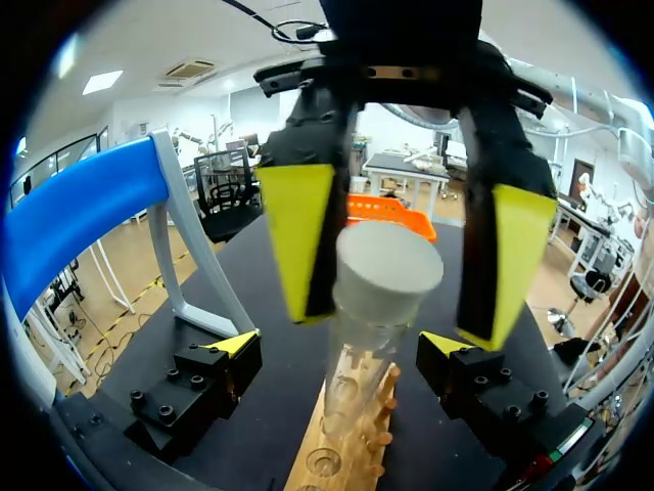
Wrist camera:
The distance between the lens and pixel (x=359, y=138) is 12 feet.
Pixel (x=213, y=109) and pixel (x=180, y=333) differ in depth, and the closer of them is pixel (x=180, y=333).
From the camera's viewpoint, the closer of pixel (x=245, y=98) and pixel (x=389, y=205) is pixel (x=389, y=205).
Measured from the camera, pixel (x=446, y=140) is 13 feet away.
